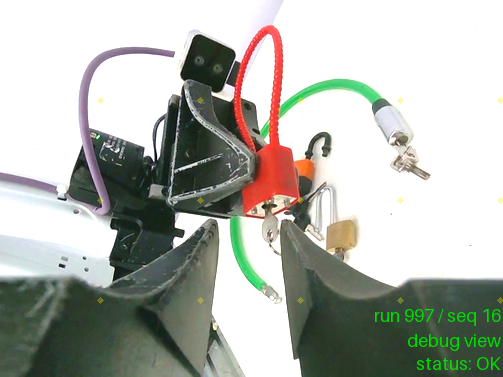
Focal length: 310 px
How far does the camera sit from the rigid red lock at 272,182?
15.3 cm
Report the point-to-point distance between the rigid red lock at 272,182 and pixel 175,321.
9.9 cm
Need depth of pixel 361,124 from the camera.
34.3 cm
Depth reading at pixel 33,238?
30.2 cm
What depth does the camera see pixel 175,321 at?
6.3 cm
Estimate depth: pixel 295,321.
9.7 cm
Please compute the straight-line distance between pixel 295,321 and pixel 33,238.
31.1 cm
